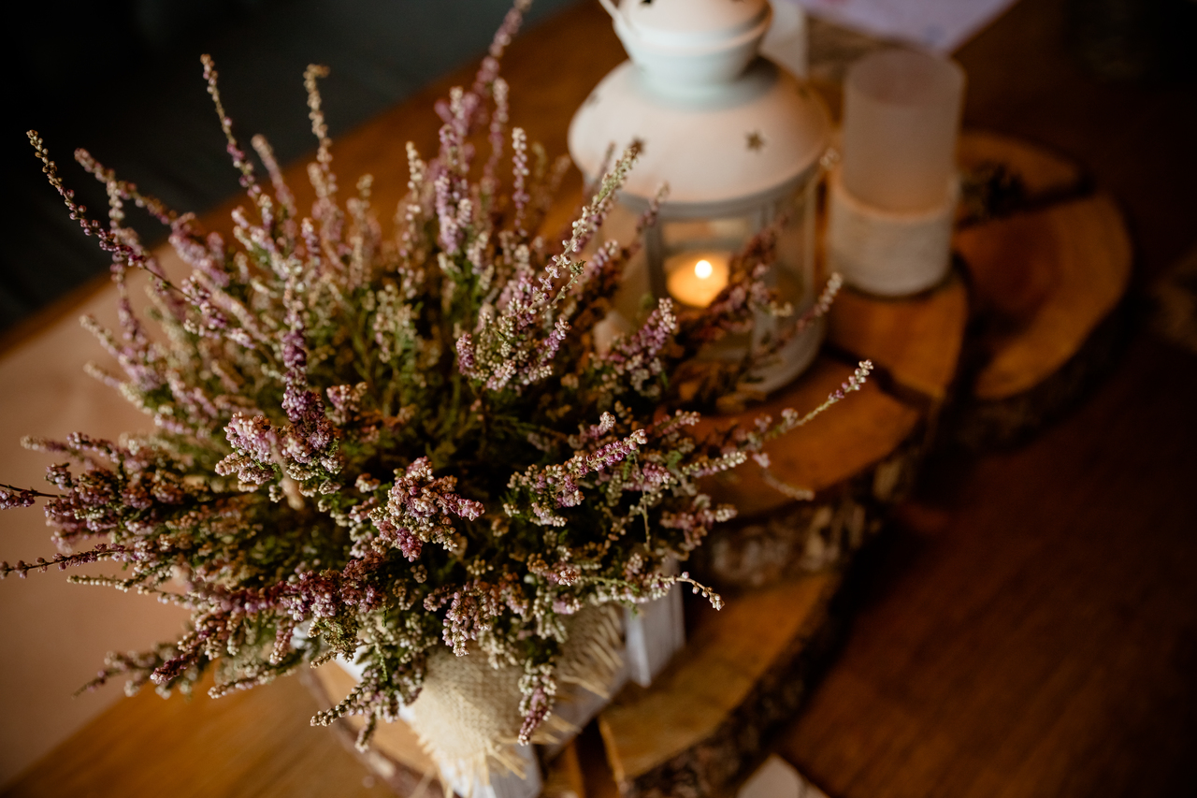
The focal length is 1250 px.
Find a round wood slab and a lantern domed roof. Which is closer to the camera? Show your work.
Round wood slab: pixel (1039, 294), depth ≈ 73.4 cm
Lantern domed roof: pixel (705, 137), depth ≈ 54.1 cm
Comparison: 54.1 < 73.4
Closer: lantern domed roof
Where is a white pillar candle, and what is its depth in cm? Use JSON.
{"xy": [897, 173], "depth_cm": 64.3}
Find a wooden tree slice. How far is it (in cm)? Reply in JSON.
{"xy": [841, 441], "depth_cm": 60.4}
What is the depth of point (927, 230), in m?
0.653
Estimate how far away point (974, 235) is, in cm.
76.7
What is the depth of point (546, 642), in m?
0.489
